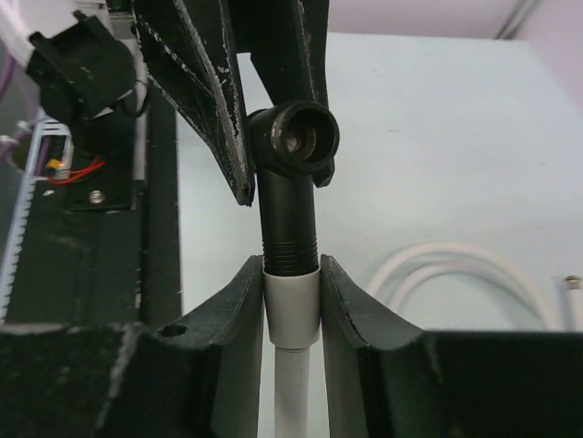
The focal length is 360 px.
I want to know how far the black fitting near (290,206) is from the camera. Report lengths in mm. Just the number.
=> 120
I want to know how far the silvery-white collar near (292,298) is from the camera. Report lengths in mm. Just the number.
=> 125
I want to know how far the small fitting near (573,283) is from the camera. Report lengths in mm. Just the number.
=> 419
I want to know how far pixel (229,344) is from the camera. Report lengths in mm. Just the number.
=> 67
